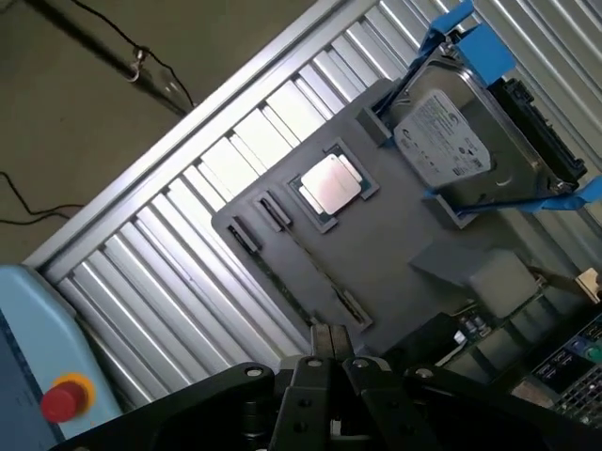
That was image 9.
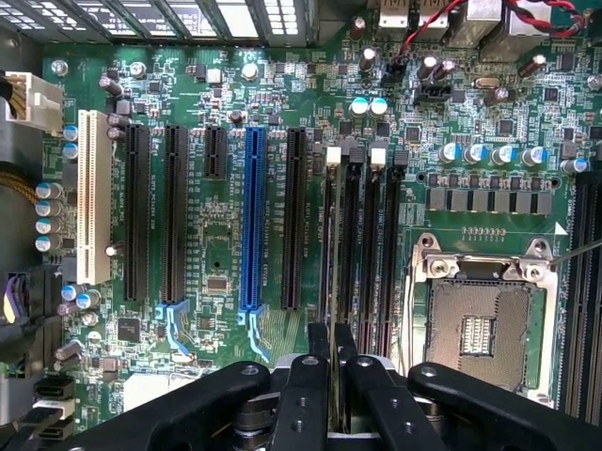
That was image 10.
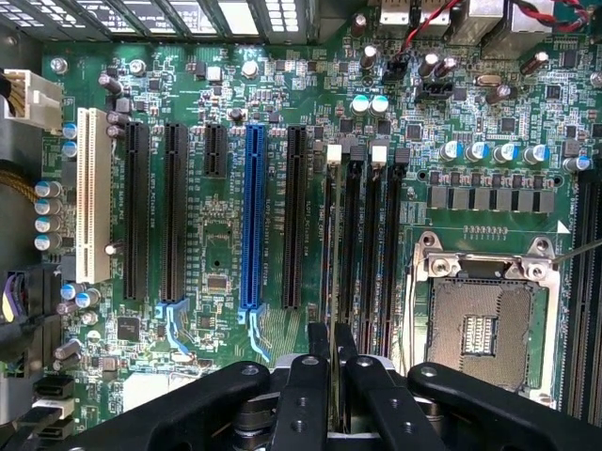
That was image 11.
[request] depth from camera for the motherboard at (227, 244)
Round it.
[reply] 19 cm
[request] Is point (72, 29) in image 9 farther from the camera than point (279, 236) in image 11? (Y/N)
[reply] Y
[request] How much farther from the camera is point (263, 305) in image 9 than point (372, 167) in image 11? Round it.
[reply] 17 cm
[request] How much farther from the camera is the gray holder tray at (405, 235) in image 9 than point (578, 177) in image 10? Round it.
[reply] 15 cm
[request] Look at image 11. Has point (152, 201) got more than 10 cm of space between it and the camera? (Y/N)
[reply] Y
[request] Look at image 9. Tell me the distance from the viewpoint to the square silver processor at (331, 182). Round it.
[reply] 32 cm
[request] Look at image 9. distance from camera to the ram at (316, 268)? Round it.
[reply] 33 cm
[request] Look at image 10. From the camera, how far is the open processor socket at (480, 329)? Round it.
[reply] 19 cm
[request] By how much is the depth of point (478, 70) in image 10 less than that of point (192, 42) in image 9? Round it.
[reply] 96 cm
